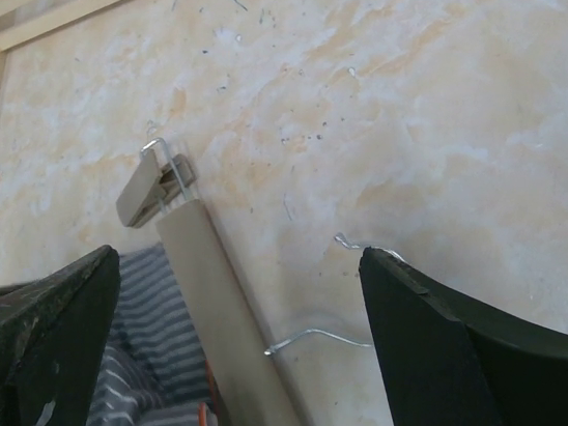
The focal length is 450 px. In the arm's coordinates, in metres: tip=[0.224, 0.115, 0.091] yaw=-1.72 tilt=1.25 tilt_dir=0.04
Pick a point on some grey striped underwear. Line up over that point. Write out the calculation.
Grey striped underwear: at (152, 400)
Spot straight below the gripper: (330, 288)
Error right in the image ≈ -0.095 m
Error up in the image ≈ -0.054 m
Image right, in the arm's axes = (cos(yaw), sin(yaw)) = (cos(-1.72), sin(-1.72)) = (-0.149, -0.989)
Image up, in the arm's axes = (-sin(yaw), cos(yaw)) = (0.989, -0.149)
Move = error right × image right + error up × image up = -0.095 × (-0.149, -0.989) + (-0.054) × (0.989, -0.149) = (-0.039, 0.102) m
Goal = tip + move = (0.224, 0.115) + (-0.039, 0.102) = (0.185, 0.217) m
Distance to move = √((-0.039)² + 0.102²) = 0.109 m
Lined up before the move (within 0.02 m)? 0.109 ≥ 0.02, so no
